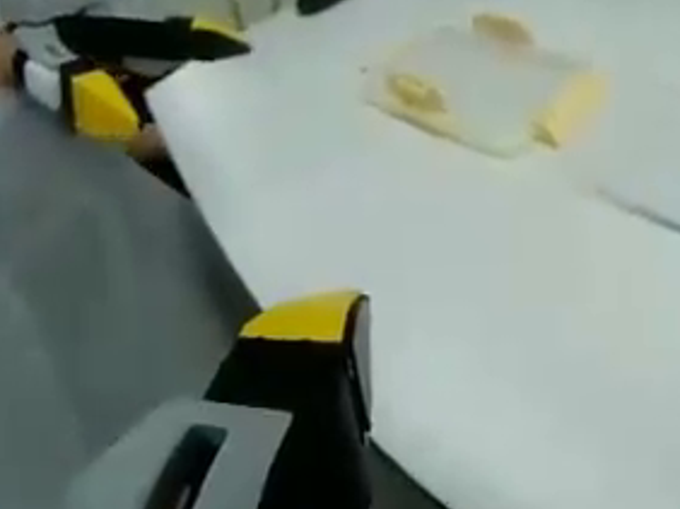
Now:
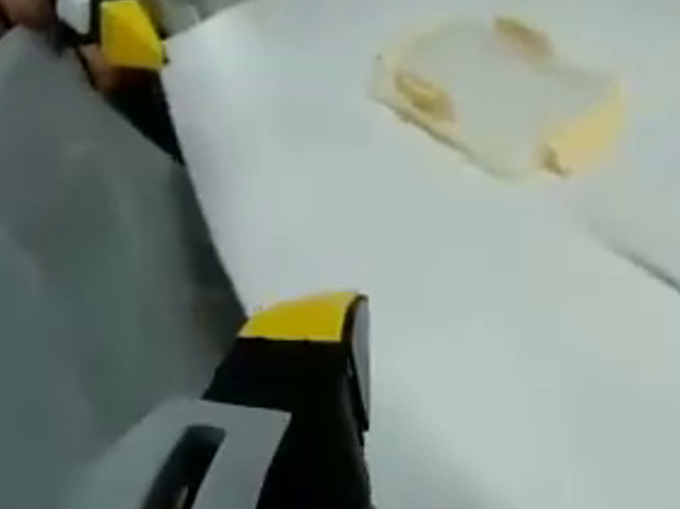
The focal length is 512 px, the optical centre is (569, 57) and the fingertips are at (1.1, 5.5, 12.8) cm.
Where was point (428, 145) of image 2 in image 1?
[422, 139]
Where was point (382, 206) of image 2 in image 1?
[385, 197]
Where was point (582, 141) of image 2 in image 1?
[569, 116]
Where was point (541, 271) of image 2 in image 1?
[545, 233]
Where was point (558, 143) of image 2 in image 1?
[547, 120]
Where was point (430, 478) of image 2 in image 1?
[436, 469]
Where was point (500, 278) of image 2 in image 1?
[507, 245]
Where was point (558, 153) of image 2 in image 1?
[549, 128]
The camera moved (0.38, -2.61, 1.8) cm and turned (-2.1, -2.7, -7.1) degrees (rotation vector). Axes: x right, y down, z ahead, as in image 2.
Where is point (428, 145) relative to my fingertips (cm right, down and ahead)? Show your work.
Match in image 1: (422, 139)
Lens distortion: small
Without the rotation = (422, 139) rotated by (2.1, 2.7, 7.1) degrees = (441, 102)
Parallax in y = 102 − 145 = -43 px
Pixels from centre = 102 − 57 = 45 px
Depth = (focal length × move down − pixels from centre × move ahead) / parallax = (512 × (-2.61) − 45 × 1.8) / (-43) = (-1336.32 − 81) / (-43) = -1417.32 / (-43) = 33.0 cm
Right of the camera ≈ -9.5 cm
Down from the camera ≈ 5.9 cm
Offset = (right, down, depth) − fingertips = (-9.5, 5.9, 33.0) − (1.1, 5.5, 12.8) = (-10.6, 0.4, 20.2) cm
Is that point where the fingertips would close? no
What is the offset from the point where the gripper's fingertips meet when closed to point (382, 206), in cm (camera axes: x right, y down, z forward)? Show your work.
Match in image 1: (385, 197)
Lens distortion: noticeable, but triangulation still works here
Without the rotation = (385, 197) rotated by (2.1, 2.7, 7.1) degrees = (399, 153)
Parallax in y = 153 − 206 = -53 px
Pixels from centre = 153 − 57 = 96 px
Depth = (focal length × move down − pixels from centre × move ahead) / parallax = (512 × (-2.61) − 96 × 1.8) / (-53) = (-1336.32 − 172.8) / (-53) = -1509.12 / (-53) = 28.5 cm
Right of the camera ≈ -11.3 cm
Down from the camera ≈ 9.0 cm
Offset = (right, down, depth) − fingertips = (-11.3, 9.0, 28.5) − (1.1, 5.5, 12.8) = (-12.4, 3.5, 15.7) cm
Is that point where the fingertips would close? no
